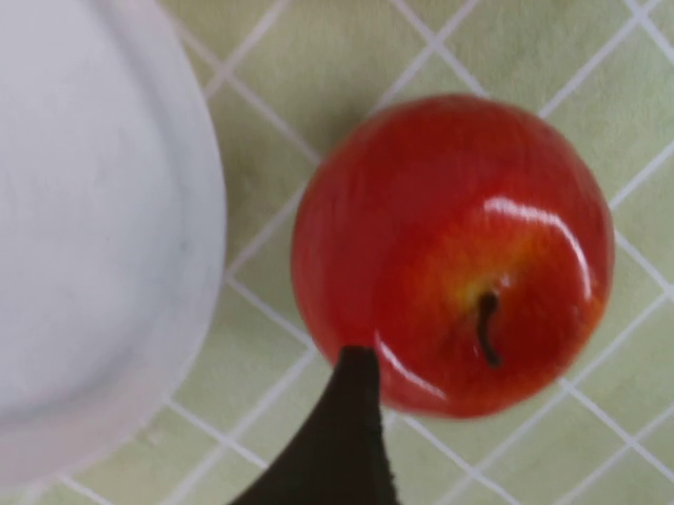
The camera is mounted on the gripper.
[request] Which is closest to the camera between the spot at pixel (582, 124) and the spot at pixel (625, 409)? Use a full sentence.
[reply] Of the spot at pixel (582, 124) and the spot at pixel (625, 409), the one in front from the camera's view is the spot at pixel (582, 124).
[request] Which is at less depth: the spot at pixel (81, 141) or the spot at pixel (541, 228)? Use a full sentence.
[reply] Looking at the spot at pixel (81, 141) and the spot at pixel (541, 228), what sits nearer the lens is the spot at pixel (541, 228).
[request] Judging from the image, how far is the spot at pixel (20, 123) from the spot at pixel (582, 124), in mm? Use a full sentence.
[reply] A straight line from the spot at pixel (20, 123) to the spot at pixel (582, 124) would be 166 mm long.
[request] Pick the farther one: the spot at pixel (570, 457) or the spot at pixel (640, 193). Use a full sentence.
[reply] As for the spot at pixel (570, 457) and the spot at pixel (640, 193), the farther away is the spot at pixel (570, 457).
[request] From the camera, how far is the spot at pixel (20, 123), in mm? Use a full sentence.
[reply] Relative to the camera, the spot at pixel (20, 123) sits at a depth of 182 mm.
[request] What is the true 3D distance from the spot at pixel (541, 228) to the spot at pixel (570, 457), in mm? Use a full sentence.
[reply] The spot at pixel (541, 228) and the spot at pixel (570, 457) sit about 142 mm from each other.
